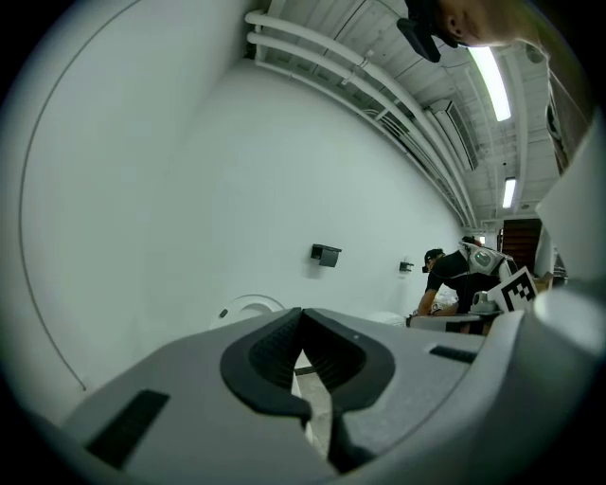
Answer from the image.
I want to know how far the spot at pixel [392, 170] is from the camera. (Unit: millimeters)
Relative to the camera, the spot at pixel [392, 170] sits at a depth of 1409 mm.

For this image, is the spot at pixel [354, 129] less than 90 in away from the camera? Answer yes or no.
Yes

